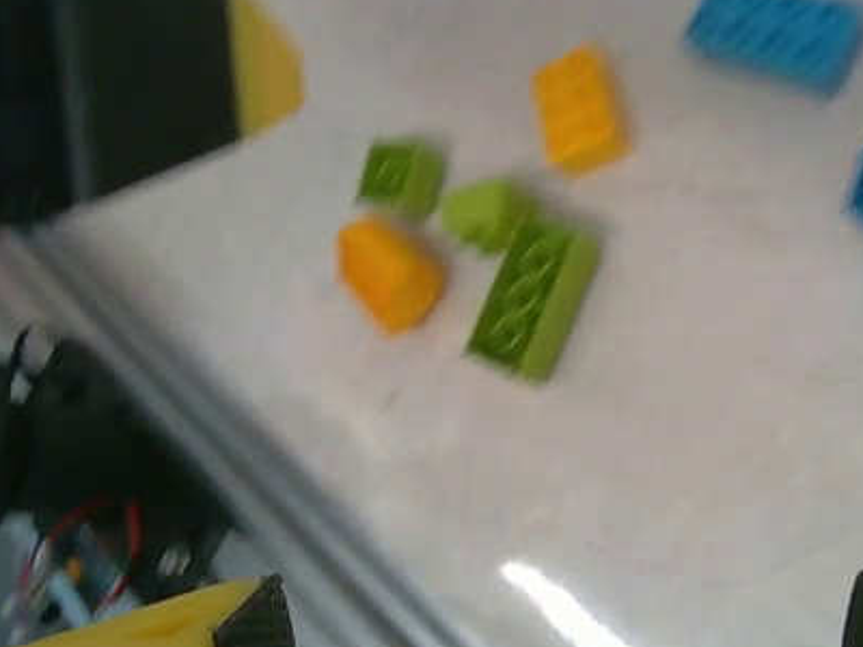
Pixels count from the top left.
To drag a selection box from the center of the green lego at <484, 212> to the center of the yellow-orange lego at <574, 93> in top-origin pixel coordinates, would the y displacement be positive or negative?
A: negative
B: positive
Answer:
A: negative
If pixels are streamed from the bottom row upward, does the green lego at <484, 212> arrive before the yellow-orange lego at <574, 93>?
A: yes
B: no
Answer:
A: yes
